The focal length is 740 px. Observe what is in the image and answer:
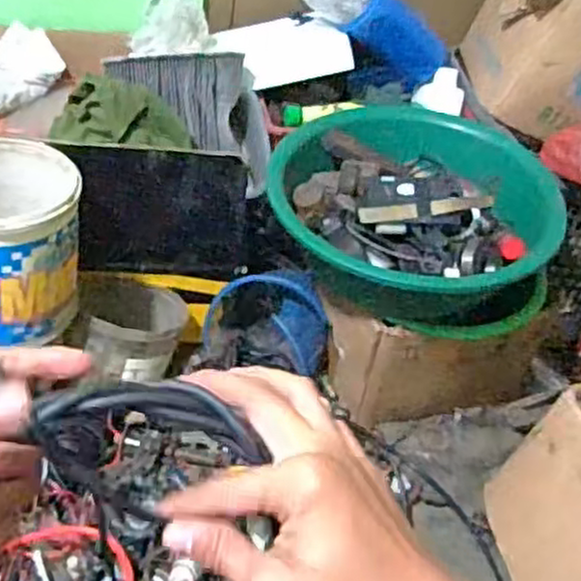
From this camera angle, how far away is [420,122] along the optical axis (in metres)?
1.02

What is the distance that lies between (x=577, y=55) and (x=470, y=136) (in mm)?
183

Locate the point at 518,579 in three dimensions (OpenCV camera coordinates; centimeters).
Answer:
(25.3, 32.0, 88.6)

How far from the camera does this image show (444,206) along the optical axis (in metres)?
0.90

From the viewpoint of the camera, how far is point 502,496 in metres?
0.92

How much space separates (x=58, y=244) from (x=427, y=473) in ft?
1.89

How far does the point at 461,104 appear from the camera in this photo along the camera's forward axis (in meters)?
1.13

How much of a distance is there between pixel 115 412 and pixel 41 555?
55.2 cm

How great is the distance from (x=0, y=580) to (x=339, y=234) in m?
0.55

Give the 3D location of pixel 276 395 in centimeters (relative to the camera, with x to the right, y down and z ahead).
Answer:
(-0.8, 5.2, 38.0)

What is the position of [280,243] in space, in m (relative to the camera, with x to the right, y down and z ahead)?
(-0.016, -0.068, 1.023)

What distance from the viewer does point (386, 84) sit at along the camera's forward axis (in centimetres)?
112.5

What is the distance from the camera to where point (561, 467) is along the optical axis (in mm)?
855

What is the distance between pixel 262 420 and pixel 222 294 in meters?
0.68

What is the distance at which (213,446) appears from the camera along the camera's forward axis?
0.35 m

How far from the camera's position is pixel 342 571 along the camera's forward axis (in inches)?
12.61

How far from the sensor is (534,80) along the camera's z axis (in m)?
1.05
